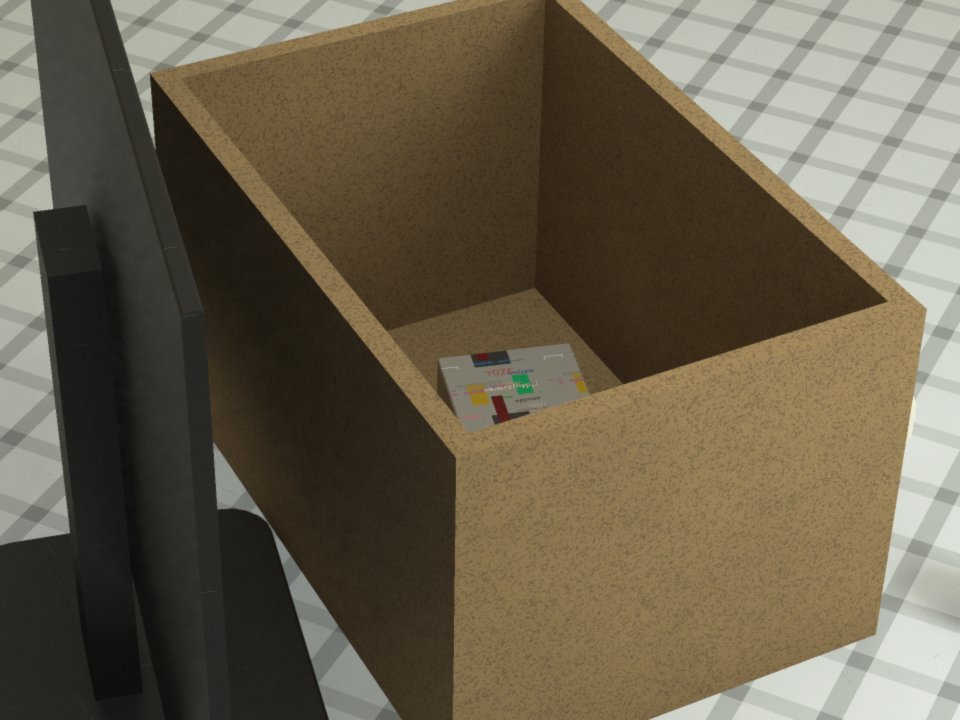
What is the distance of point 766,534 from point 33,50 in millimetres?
823

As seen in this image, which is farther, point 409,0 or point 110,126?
point 409,0

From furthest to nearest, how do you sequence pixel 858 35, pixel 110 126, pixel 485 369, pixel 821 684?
pixel 858 35
pixel 485 369
pixel 821 684
pixel 110 126

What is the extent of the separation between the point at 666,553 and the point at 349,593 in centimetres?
18.7

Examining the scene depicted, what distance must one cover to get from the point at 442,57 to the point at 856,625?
41.4 cm

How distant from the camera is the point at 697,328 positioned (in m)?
1.381

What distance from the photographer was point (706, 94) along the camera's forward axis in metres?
1.775

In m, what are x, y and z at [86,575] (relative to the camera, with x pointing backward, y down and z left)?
(-1.204, 0.108, 0.196)

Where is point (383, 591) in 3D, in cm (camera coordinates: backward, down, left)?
(-123.3, 11.8, 4.9)

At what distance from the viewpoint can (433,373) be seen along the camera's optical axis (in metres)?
1.496

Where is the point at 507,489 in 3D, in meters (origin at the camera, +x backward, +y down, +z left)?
(-1.116, 0.060, -0.013)

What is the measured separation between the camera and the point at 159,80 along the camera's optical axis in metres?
1.350

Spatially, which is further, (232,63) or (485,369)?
(485,369)

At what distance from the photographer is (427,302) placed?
1533 millimetres

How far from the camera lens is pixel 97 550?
1196 millimetres

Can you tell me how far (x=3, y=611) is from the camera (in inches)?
51.53

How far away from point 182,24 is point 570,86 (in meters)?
0.500

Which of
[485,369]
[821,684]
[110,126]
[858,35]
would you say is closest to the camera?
[110,126]

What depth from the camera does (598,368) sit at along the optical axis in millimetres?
1502

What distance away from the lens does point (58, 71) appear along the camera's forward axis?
1.218 metres

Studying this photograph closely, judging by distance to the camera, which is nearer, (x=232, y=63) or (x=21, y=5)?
(x=232, y=63)

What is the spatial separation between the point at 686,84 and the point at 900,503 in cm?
48.4

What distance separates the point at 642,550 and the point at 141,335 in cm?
32.9
